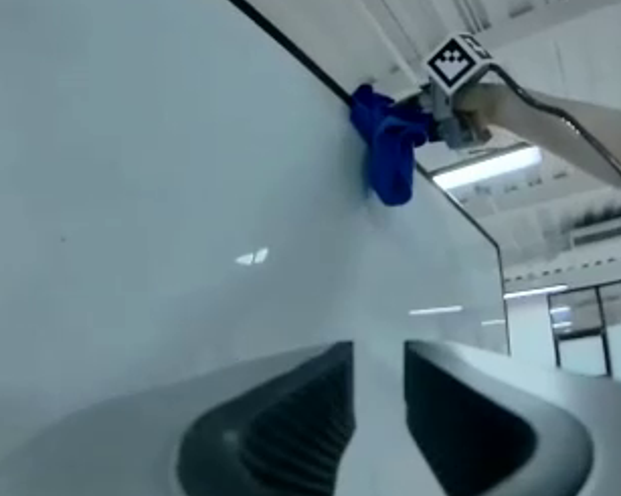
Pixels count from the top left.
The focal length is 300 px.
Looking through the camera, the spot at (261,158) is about 25.9 cm away.
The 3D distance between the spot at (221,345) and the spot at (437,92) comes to 40.9 cm.
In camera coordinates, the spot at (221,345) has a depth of 20.7 cm.
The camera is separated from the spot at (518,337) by 414.4 cm.
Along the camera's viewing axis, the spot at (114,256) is 16.9 cm out.
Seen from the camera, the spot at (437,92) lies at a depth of 37.8 cm.
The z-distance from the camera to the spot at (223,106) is 23.7 cm.
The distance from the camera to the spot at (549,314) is 395.4 cm.
